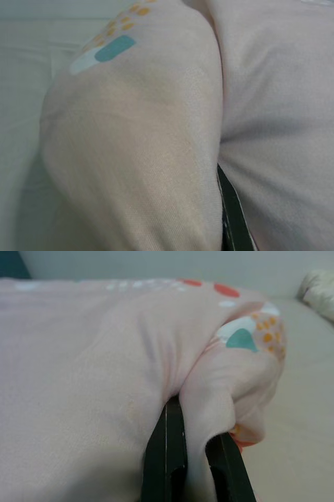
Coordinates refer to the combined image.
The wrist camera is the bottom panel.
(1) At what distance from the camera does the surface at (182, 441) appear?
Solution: The depth is 2.7 inches.
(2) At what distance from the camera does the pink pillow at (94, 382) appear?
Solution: The depth is 3.4 inches.
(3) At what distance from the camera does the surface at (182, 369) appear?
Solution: The depth is 3.9 inches.
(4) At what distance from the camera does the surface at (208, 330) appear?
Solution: The depth is 4.5 inches.
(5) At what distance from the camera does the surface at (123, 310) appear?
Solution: The depth is 4.6 inches.
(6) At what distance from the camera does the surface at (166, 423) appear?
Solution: The depth is 2.9 inches.
